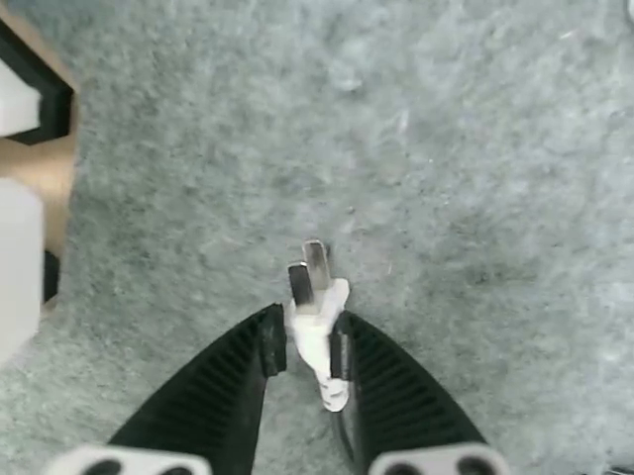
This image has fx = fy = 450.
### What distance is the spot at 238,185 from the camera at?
0.125 meters

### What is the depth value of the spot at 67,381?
0.162 meters

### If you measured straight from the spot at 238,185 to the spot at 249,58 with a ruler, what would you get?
0.033 meters

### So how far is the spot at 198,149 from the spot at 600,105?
0.103 meters

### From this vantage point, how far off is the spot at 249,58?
0.110 meters

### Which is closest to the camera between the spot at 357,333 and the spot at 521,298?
the spot at 357,333

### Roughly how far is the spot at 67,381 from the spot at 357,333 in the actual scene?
0.116 meters

